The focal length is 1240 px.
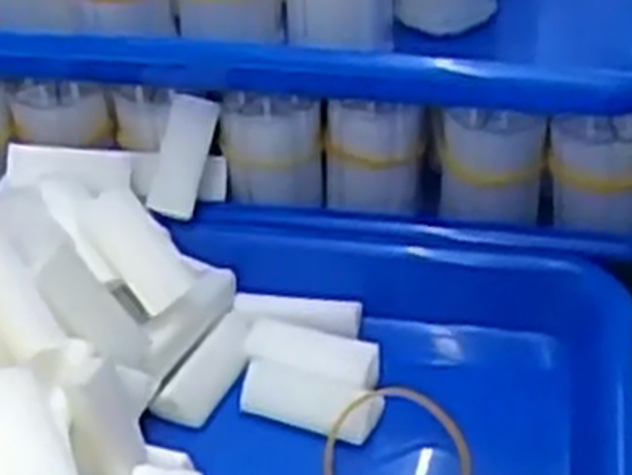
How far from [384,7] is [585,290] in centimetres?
13.8

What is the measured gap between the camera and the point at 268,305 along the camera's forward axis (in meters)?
0.444

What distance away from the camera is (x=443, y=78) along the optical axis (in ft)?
1.403

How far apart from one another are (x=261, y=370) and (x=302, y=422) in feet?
0.073

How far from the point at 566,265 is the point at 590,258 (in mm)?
10

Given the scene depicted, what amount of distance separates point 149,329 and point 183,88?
97mm

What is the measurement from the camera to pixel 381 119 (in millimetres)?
470

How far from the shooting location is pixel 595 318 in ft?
1.431

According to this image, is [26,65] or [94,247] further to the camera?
[26,65]

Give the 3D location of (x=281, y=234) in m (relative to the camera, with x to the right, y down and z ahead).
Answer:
(-0.013, -0.001, 0.463)

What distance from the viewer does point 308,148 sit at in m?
0.477

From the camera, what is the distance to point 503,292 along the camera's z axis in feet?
1.468

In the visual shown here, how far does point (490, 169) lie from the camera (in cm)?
45.8

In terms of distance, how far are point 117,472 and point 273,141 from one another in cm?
15.1

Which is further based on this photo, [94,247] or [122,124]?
[122,124]

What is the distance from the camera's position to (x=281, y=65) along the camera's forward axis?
1.428 ft

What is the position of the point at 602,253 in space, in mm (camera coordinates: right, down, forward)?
(104, 6, 453)

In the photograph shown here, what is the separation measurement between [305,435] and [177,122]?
5.24 inches

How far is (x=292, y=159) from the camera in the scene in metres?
0.478

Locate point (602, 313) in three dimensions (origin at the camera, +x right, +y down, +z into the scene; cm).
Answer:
(9.9, 2.6, 43.5)
